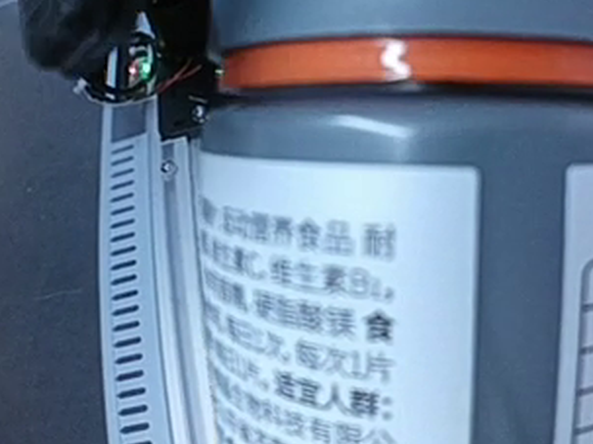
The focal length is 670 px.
[INFO] range the surface at (x=16, y=294) to the surface at (x=226, y=0): 42.2 centimetres.
[INFO] distance from camera to the surface at (x=161, y=392): 37.4 centimetres.
[INFO] closest to lens, the surface at (x=226, y=0) or the surface at (x=53, y=431): The surface at (x=226, y=0).
[INFO] nearer the camera, the surface at (x=16, y=294) or the surface at (x=42, y=437): The surface at (x=42, y=437).
